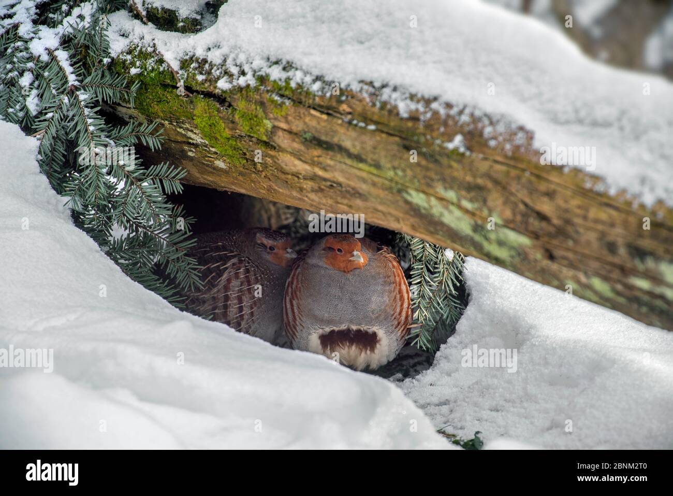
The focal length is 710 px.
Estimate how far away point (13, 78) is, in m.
0.694
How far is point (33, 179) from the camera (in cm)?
68.8
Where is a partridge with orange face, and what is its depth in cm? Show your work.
Position in the image: (347, 302)
Edge pixels: (308, 251), (392, 358)
Size in pixels = sqrt((392 - 308)**2 + (358 - 251)**2) = 136 px
Real size ~ 16.3 cm
Depth = focal length * real size / size in pixels = 710 * 16.3 / 136 = 85.1 cm
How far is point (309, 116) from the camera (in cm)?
62.7
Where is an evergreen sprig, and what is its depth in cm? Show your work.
Position in the image: (433, 292)
Edge pixels: (430, 243), (437, 348)
Size in pixels = sqrt((437 - 430)**2 + (348 - 243)**2) = 105 px
Real size ~ 12.6 cm
Depth = focal length * real size / size in pixels = 710 * 12.6 / 105 = 85.2 cm
